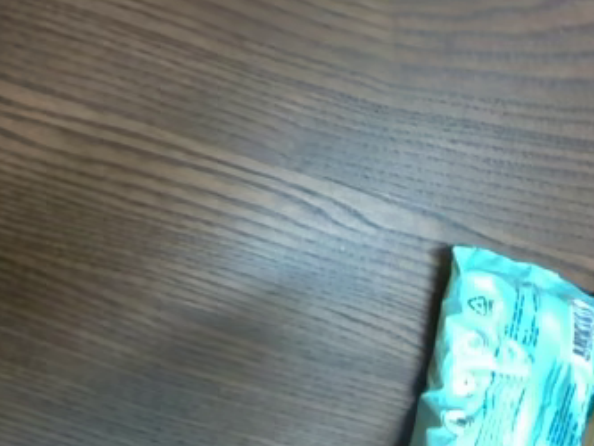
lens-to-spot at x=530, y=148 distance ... 28.2 centimetres
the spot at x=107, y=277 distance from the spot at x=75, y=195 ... 3.9 centimetres
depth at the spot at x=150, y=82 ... 26.0 centimetres
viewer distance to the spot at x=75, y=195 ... 25.4 centimetres
